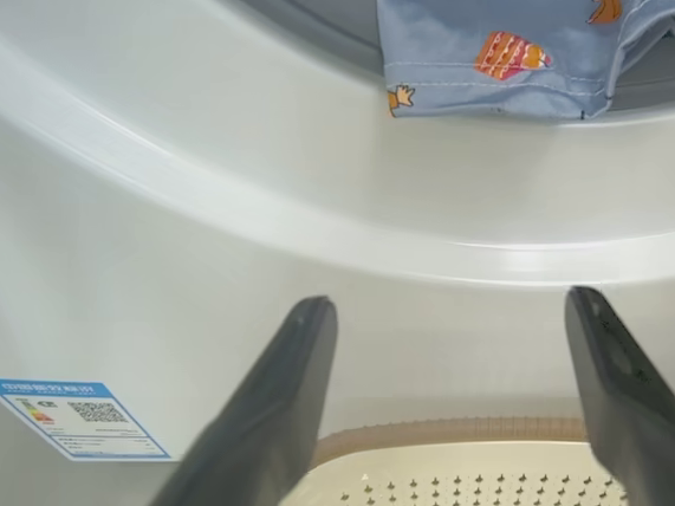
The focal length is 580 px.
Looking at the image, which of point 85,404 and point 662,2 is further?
point 85,404

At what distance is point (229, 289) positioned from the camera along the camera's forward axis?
27.1 centimetres

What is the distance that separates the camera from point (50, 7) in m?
0.205

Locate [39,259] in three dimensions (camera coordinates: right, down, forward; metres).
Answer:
(-0.117, 0.002, 0.263)

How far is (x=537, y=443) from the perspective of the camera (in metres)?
0.300

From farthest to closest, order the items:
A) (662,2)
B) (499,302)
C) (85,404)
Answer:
(85,404) > (499,302) > (662,2)

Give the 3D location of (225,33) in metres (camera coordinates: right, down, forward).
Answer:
(-0.037, -0.073, 0.201)

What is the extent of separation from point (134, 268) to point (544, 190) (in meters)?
0.173

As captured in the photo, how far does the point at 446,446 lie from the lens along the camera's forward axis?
0.309m

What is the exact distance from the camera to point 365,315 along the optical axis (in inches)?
11.01

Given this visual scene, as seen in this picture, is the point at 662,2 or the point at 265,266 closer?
the point at 662,2

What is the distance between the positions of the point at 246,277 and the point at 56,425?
18.9cm

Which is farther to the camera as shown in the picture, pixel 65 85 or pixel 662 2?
pixel 65 85

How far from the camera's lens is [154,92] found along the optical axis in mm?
221

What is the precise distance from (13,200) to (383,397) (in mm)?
204

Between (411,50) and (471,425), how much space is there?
204 millimetres

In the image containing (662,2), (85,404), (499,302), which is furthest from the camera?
(85,404)

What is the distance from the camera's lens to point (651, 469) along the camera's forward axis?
64 millimetres

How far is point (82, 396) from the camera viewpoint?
346mm

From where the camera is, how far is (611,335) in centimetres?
7.9

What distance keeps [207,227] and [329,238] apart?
0.155 feet

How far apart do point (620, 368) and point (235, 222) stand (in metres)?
0.187

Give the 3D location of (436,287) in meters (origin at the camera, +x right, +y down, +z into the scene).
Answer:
(0.044, 0.016, 0.259)
